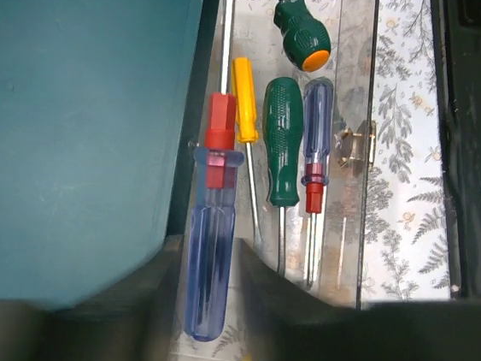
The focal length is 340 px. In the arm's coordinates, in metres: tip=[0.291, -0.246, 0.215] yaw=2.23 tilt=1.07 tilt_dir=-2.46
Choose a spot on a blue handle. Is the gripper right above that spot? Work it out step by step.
Blue handle: pixel (210, 218)
Where the gripper would land: (208, 244)
Error right in the picture ≈ 0.002 m
Error up in the picture ≈ 0.010 m
Picture right, in the arm's axes = (cos(yaw), sin(yaw)) = (cos(2.23), sin(2.23)) = (-0.612, 0.790)
Picture up, in the arm's axes = (-sin(yaw), cos(yaw)) = (-0.790, -0.612)
Move = error right * picture right + error up * picture up = 0.002 * (-0.612, 0.790) + 0.010 * (-0.790, -0.612) = (-0.009, -0.005) m
Target = tip + move = (0.291, -0.246) + (-0.009, -0.005) = (0.282, -0.251) m
Length of the move = sqrt((-0.009)^2 + (-0.005)^2) = 0.010 m
Lined up (within 0.02 m)? 0.010 < 0.02, so yes
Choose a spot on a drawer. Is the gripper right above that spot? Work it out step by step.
Drawer: pixel (354, 73)
Where the gripper would land: (208, 244)
Error right in the picture ≈ 0.150 m
Error up in the picture ≈ 0.202 m
Picture right, in the arm's axes = (cos(yaw), sin(yaw)) = (cos(2.23), sin(2.23)) = (-0.612, 0.790)
Picture up, in the arm's axes = (-sin(yaw), cos(yaw)) = (-0.790, -0.612)
Move = error right * picture right + error up * picture up = 0.150 * (-0.612, 0.790) + 0.202 * (-0.790, -0.612) = (-0.251, -0.005) m
Target = tip + move = (0.291, -0.246) + (-0.251, -0.005) = (0.040, -0.251) m
Length of the move = sqrt((-0.251)^2 + (-0.005)^2) = 0.251 m
Lined up (within 0.02 m)? 0.251 >= 0.02, so no
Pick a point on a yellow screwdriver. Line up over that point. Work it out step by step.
Yellow screwdriver: pixel (243, 93)
Where the gripper would land: (208, 244)
Error right in the picture ≈ 0.022 m
Error up in the picture ≈ 0.122 m
Picture right, in the arm's axes = (cos(yaw), sin(yaw)) = (cos(2.23), sin(2.23)) = (-0.612, 0.790)
Picture up, in the arm's axes = (-sin(yaw), cos(yaw)) = (-0.790, -0.612)
Move = error right * picture right + error up * picture up = 0.022 * (-0.612, 0.790) + 0.122 * (-0.790, -0.612) = (-0.110, -0.057) m
Target = tip + move = (0.291, -0.246) + (-0.110, -0.057) = (0.181, -0.303) m
Length of the move = sqrt((-0.110)^2 + (-0.057)^2) = 0.124 m
Already lined up (within 0.02 m)? 0.124 >= 0.02, so no
